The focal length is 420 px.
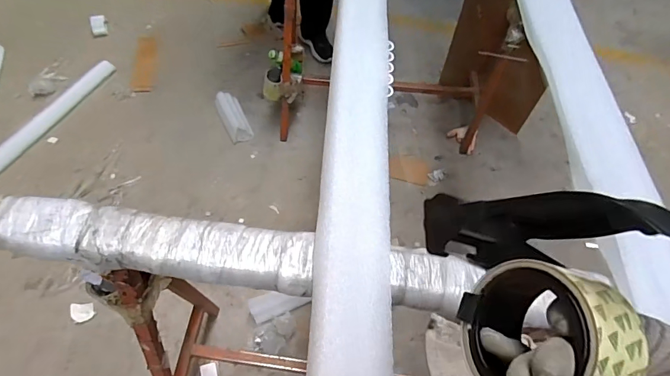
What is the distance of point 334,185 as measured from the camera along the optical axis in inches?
24.47

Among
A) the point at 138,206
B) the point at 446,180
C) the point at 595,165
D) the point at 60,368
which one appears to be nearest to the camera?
the point at 595,165

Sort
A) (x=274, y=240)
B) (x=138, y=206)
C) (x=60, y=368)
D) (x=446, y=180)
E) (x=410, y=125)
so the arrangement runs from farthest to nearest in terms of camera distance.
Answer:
(x=410, y=125)
(x=446, y=180)
(x=138, y=206)
(x=60, y=368)
(x=274, y=240)

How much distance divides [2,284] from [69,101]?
3.024 ft

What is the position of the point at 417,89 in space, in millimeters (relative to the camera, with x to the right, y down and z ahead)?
(358, -426, 1874)

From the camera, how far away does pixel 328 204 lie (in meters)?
0.606

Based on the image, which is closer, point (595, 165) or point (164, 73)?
point (595, 165)

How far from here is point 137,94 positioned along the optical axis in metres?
2.016

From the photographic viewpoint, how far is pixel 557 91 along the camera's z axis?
81.4 cm

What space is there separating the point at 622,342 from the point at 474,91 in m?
1.759

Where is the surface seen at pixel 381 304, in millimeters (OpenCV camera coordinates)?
(58, 149, 536)

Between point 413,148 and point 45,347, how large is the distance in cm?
157.0

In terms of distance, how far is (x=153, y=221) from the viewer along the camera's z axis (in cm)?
61.5

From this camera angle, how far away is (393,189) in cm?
160.7

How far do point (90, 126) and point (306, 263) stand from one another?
1663mm

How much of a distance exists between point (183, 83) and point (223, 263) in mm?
1722

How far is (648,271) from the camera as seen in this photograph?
0.592 meters

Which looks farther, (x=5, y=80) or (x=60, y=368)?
(x=5, y=80)

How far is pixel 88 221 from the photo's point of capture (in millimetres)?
601

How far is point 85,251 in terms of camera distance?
1.898 feet

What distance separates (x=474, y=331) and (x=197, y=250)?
0.434 m

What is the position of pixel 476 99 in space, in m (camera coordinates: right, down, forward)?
(0.602, -0.375, 1.848)

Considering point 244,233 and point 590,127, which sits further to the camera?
point 590,127
